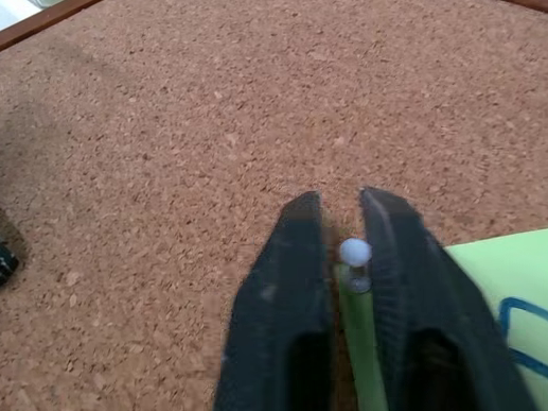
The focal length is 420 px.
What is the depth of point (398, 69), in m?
0.147
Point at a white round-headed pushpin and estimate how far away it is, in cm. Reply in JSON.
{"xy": [355, 251], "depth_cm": 8.8}
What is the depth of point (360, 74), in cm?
14.8
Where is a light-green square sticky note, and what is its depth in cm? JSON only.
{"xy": [543, 313], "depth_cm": 8.7}
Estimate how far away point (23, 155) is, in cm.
15.2
